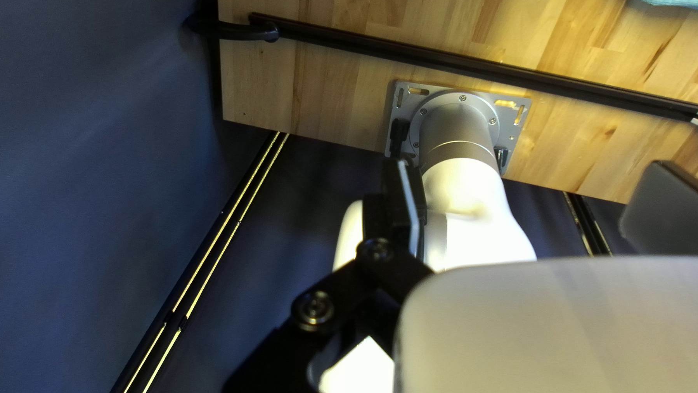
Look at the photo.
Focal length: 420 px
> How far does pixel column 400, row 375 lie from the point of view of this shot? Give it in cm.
6.8 cm
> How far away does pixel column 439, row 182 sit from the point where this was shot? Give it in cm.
43.4 cm
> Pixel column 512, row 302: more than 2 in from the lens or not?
yep
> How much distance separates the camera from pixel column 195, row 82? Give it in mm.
569 mm
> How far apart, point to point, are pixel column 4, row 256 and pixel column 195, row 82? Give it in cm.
32.0 cm
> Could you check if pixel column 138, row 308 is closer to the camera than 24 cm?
nope
